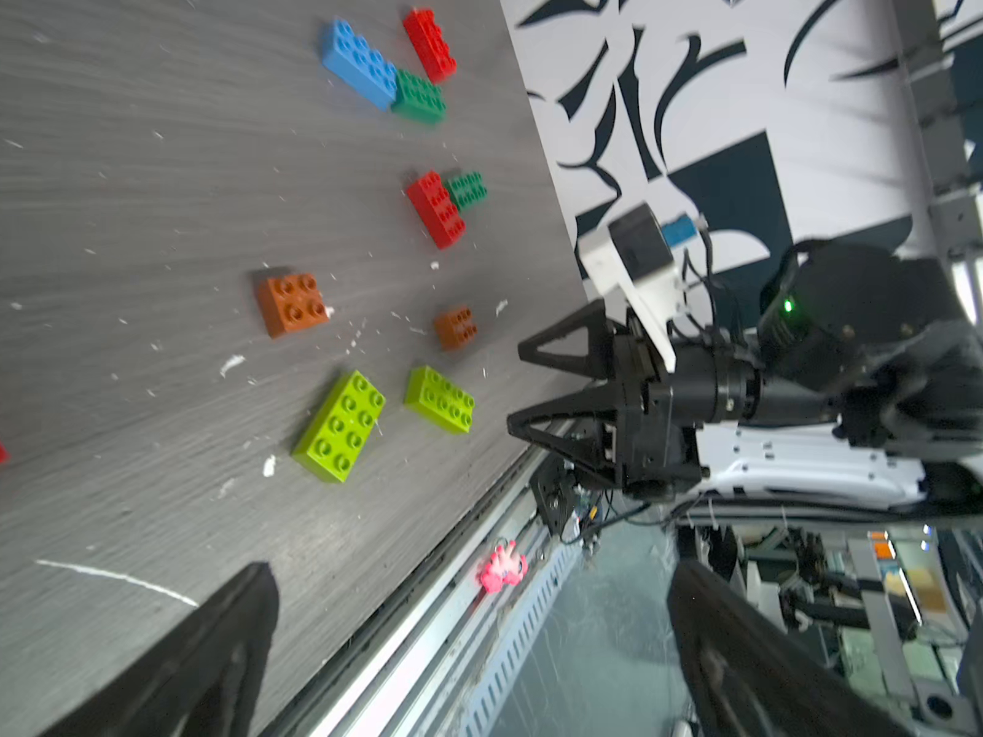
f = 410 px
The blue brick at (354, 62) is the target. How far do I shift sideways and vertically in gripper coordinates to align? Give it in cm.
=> Move the gripper 9 centimetres left and 14 centimetres up.
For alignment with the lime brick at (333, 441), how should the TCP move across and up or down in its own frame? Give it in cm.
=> Aligning the claw with the lime brick at (333, 441) in the gripper's own frame takes 8 centimetres left and 8 centimetres down.
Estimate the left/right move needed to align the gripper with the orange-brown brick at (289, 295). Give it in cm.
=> 11 centimetres left or so.
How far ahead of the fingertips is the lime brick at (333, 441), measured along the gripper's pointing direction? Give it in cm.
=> 15 centimetres more.
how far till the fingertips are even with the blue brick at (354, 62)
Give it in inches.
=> About 14 inches.
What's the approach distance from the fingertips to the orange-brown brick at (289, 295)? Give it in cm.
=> 18 centimetres along the approach axis.
